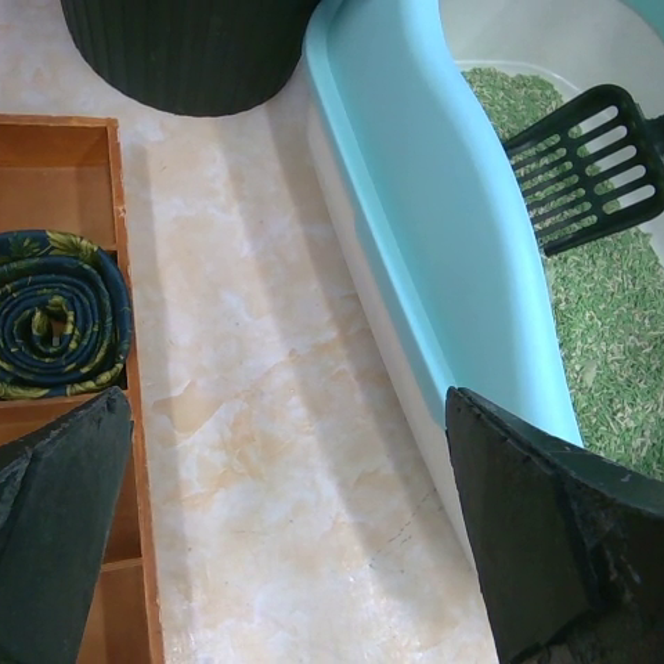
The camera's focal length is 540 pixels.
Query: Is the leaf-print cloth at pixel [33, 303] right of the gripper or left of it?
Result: In the photo, the leaf-print cloth at pixel [33, 303] is found to the left of the gripper.
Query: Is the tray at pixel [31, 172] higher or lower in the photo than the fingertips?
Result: The tray at pixel [31, 172] is higher in the photo.
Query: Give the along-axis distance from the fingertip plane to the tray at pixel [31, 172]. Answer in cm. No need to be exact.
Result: Along where the gripper points, the separation between its tips and the tray at pixel [31, 172] is 23 cm.
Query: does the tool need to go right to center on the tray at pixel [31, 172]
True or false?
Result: False
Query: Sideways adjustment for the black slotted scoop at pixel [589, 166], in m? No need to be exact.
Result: To line the gripper up with the black slotted scoop at pixel [589, 166], it needs to move 0.22 m to the right.
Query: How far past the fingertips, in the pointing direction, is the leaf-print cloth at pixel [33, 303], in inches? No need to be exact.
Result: The leaf-print cloth at pixel [33, 303] lies ahead of the gripper tips, along the gripper axis, by 5 in.
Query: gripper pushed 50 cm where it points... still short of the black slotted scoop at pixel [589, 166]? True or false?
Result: False
